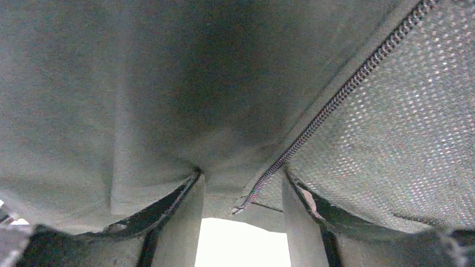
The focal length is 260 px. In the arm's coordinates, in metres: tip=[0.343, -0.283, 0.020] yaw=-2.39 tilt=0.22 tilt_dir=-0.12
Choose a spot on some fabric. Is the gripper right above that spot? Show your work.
Fabric: at (138, 89)
Going straight down, the gripper lands at: (242, 175)
Offset right in the image ≈ -0.039 m
Offset up in the image ≈ 0.061 m
Image right, in the arm's axes = (cos(yaw), sin(yaw)) = (cos(-2.39), sin(-2.39)) = (-0.731, -0.683)
Image up, in the arm's axes = (-sin(yaw), cos(yaw)) = (0.683, -0.731)
Move = offset right · image right + offset up · image up = -0.039 · (-0.731, -0.683) + 0.061 · (0.683, -0.731) = (0.070, -0.018) m
New position = tip + move = (0.343, -0.283) + (0.070, -0.018) = (0.413, -0.301) m
Length of the move = √(0.070² + (-0.018)²) = 0.072 m
Lined up (within 0.02 m)? 0.072 ≥ 0.02, so no
